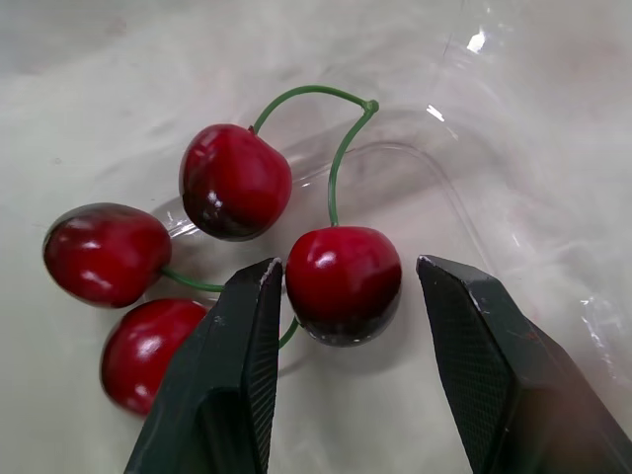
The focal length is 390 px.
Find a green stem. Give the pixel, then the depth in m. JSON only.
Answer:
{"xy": [342, 152], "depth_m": 0.119}

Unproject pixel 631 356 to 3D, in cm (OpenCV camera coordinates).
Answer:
(7.9, 2.9, 9.5)

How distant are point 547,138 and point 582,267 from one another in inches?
1.48

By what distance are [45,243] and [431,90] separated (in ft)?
0.37

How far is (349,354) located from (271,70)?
0.09 meters

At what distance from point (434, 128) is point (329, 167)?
33mm

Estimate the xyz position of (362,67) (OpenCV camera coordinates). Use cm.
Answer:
(1.5, -5.4, 12.0)

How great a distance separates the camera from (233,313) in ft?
0.23

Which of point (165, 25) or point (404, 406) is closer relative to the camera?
point (404, 406)

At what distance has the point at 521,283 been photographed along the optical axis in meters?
0.11

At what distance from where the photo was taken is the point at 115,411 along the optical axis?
11.2 cm

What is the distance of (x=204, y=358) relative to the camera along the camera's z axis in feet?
0.20

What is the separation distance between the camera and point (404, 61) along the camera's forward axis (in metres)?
0.12

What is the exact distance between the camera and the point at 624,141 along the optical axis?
0.11 m

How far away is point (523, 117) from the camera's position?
11.3cm

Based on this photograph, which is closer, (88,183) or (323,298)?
(323,298)

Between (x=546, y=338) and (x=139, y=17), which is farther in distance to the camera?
(x=139, y=17)

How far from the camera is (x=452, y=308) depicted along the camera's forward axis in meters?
0.08
